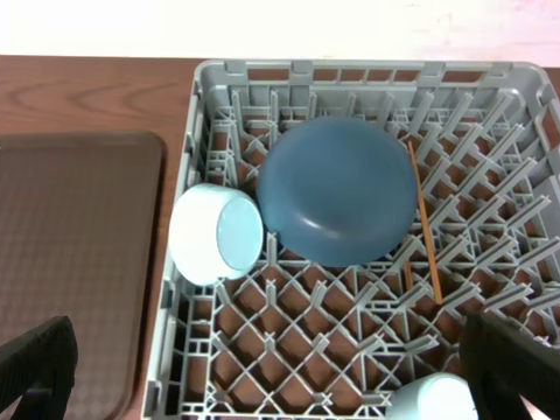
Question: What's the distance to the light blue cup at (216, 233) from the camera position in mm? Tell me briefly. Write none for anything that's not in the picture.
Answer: The light blue cup at (216, 233) appears at a camera distance of 391 mm.

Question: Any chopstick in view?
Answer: Yes

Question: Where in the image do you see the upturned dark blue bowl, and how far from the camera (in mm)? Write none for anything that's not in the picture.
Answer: (340, 186), 432 mm

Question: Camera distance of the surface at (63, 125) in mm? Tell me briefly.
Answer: Relative to the camera, the surface at (63, 125) sits at a depth of 602 mm.

